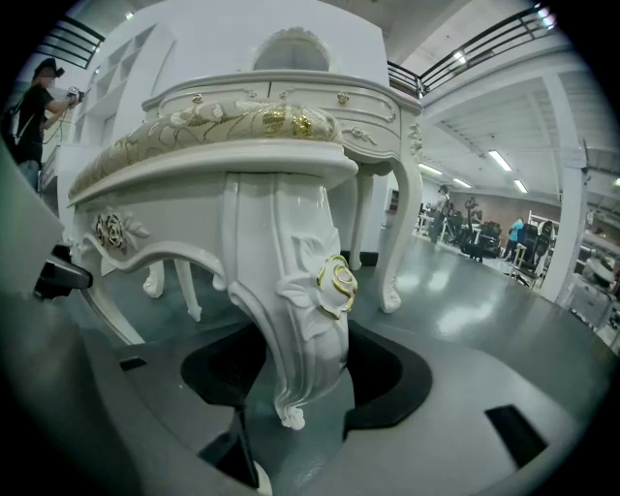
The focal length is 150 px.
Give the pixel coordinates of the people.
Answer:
[513, 234]

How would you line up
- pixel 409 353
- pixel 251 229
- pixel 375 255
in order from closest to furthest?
pixel 409 353 < pixel 251 229 < pixel 375 255

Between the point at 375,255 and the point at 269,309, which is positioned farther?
the point at 375,255

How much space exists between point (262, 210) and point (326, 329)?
0.066 m

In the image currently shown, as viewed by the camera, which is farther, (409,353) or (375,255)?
(375,255)

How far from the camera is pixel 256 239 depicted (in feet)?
0.231

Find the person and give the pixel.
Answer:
[39, 102]

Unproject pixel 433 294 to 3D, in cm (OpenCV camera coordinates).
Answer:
(54.8, 20.9, 51.7)

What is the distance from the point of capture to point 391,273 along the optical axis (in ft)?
1.430

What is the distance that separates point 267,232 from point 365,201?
0.654 m

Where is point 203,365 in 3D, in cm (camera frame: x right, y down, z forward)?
(-4.0, 4.5, 3.9)

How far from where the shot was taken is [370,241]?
0.842m

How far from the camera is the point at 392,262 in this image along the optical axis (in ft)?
1.396

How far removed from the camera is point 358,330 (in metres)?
0.065

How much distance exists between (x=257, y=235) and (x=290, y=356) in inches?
2.46

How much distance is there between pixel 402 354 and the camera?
44 mm

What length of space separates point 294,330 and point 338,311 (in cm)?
2.2

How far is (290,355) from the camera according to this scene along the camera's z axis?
0.062m

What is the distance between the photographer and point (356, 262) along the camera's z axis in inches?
30.14
